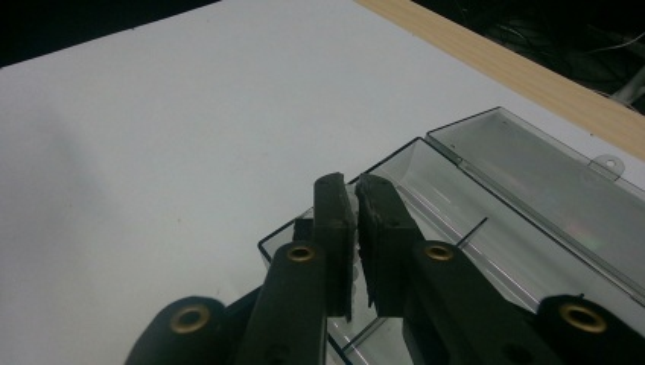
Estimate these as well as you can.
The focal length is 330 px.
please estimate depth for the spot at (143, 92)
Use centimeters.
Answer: 30.5 centimeters.
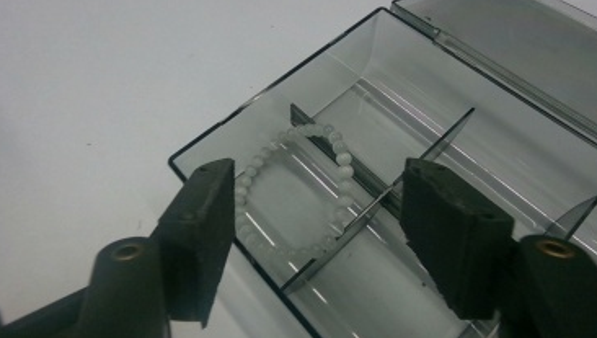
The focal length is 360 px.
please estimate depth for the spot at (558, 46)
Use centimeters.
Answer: 21.1 centimeters.
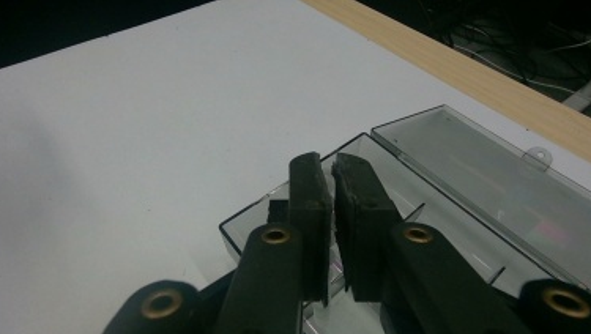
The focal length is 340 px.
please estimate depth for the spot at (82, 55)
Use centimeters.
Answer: 38.2 centimeters.
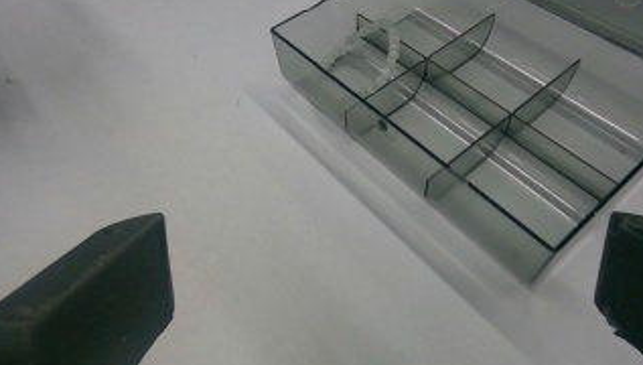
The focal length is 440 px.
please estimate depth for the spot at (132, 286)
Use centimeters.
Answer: 7.8 centimeters.
